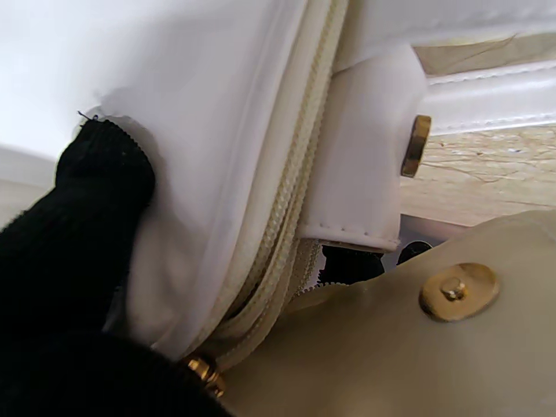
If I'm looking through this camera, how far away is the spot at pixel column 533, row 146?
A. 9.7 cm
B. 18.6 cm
B
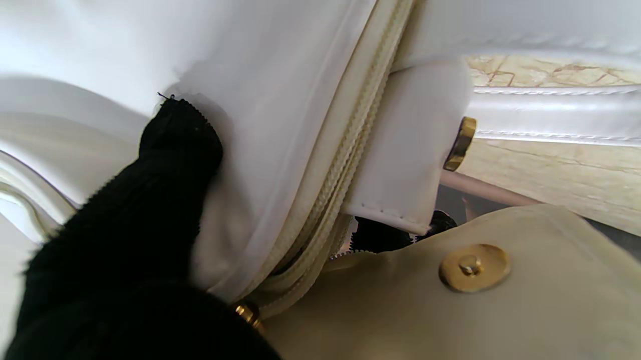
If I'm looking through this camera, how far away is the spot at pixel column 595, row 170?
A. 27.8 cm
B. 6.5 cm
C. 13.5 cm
A
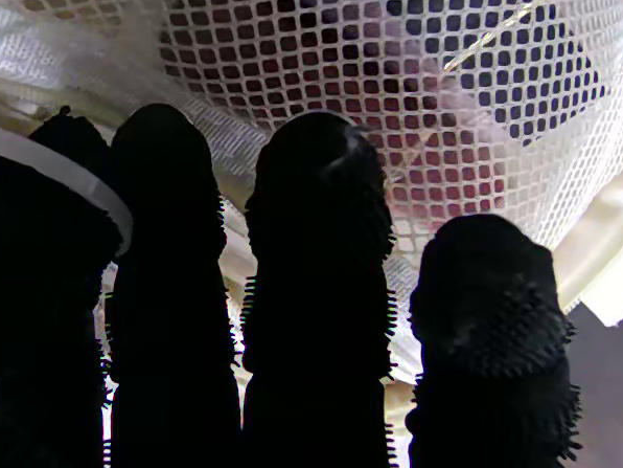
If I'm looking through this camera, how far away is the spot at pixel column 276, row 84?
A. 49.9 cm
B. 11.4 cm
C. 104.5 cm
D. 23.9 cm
B
